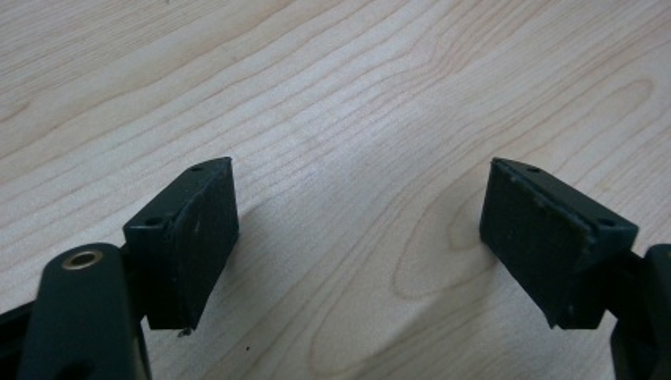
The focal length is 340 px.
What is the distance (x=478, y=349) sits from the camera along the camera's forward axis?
0.088 m

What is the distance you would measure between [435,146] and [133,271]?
0.092 metres

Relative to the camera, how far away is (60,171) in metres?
0.109

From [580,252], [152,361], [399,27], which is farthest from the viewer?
[399,27]

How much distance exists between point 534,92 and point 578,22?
0.149 ft

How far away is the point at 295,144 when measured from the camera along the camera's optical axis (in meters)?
0.114

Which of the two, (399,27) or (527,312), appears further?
(399,27)

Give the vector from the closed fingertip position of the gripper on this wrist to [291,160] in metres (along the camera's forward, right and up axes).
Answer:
(0.000, -0.024, 0.012)

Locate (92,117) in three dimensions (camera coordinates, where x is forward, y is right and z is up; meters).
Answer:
(0.118, -0.084, 0.025)

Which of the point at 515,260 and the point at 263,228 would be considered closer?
the point at 515,260

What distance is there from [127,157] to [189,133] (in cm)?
2.1

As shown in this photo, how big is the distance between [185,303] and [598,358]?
0.101 m

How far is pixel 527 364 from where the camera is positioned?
3.42 inches

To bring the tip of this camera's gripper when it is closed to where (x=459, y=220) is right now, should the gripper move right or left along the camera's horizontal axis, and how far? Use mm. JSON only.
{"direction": "right", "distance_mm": 27}

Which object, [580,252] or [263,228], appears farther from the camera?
[263,228]

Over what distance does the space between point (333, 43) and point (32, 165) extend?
111 mm

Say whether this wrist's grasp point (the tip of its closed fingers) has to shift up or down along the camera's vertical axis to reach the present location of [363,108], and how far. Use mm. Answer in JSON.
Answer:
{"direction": "up", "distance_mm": 31}

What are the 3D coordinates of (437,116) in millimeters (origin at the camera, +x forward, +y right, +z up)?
(119, 35, 26)

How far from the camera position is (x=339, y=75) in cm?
12.7

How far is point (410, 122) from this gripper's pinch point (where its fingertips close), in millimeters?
31

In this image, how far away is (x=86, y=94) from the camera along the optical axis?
12.2 centimetres

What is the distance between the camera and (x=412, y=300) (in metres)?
0.094

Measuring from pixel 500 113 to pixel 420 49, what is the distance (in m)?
0.039

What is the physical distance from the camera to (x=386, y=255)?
0.099 metres

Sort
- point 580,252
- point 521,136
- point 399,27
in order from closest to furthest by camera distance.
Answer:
1. point 580,252
2. point 521,136
3. point 399,27

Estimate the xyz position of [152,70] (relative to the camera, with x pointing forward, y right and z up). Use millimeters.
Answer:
(127, -68, 45)

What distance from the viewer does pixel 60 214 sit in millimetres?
103
